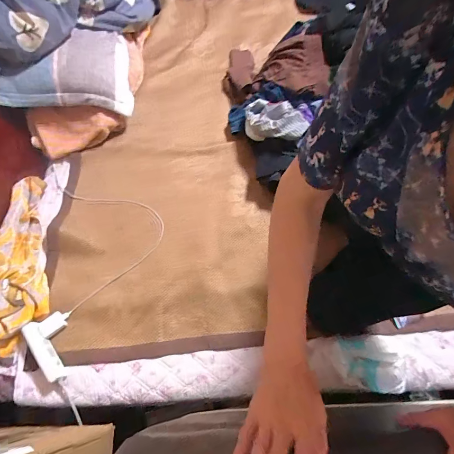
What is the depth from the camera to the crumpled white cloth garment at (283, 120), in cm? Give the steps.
Opposite edges: (244, 114), (312, 117)
True size across the view ~ 22.0 cm
Size in the image = sqrt((312 - 244)**2 + (117 - 114)**2) = 68 px
Focal length ~ 300 px
Depth = focal length * true size / size in the image = 300 * 22.0 / 68 = 97.1 cm
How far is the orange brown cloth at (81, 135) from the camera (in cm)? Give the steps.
Opposite edges: (27, 126), (126, 123)
True size across the view ~ 34.6 cm
Size in the image = sqrt((126 - 27)**2 + (126 - 123)**2) = 99 px
Depth = focal length * true size / size in the image = 300 * 34.6 / 99 = 104.8 cm
